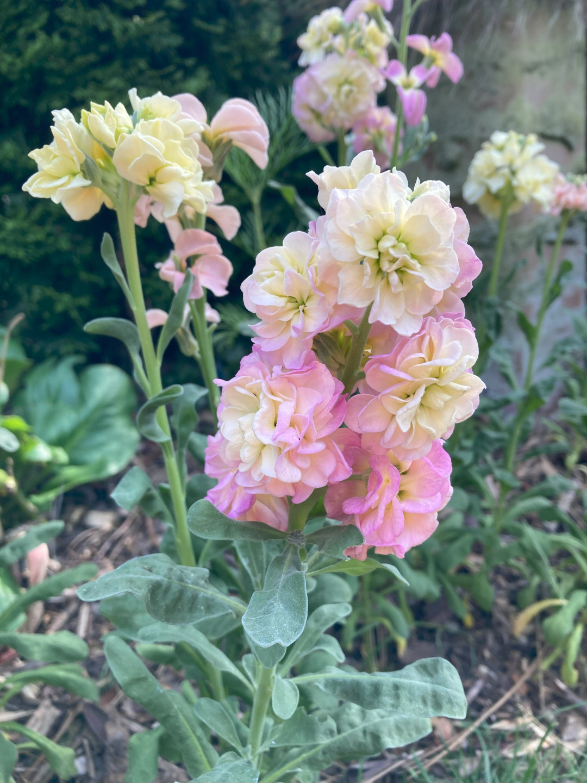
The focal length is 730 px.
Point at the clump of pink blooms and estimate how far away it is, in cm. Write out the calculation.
Location: (399, 363)
Edge pixels: (349, 554), (399, 172)
Size in pixels = sqrt((399 - 349)^2 + (554 - 172)^2) = 385 px
Physical size: about 9.5 cm
Depth = focal length * physical size / size in pixels = 730 * 9.5 / 385 = 18.0 cm
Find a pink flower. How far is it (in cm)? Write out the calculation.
Location: (282, 427)
Edge pixels: (254, 349), (306, 498)
Size in pixels = sqrt((306 - 254)^2 + (498 - 349)^2) = 158 px
Physical size: about 3.9 cm
Depth = focal length * physical size / size in pixels = 730 * 3.9 / 158 = 18.0 cm
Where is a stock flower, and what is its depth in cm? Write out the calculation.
Location: (391, 247)
Edge pixels: (371, 174), (413, 332)
Size in pixels = sqrt((413 - 371)^2 + (332 - 174)^2) = 163 px
Physical size: about 3.8 cm
Depth = focal length * physical size / size in pixels = 730 * 3.8 / 163 = 17.0 cm
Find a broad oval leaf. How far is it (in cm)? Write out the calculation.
Location: (165, 590)
Edge pixels: (81, 587), (243, 604)
Size in pixels = sqrt((243 - 81)^2 + (604 - 587)^2) = 163 px
Physical size: about 4.8 cm
Depth = focal length * physical size / size in pixels = 730 * 4.8 / 163 = 21.5 cm
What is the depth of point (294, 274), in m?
0.180
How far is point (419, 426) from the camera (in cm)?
17.7
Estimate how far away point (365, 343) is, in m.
0.190
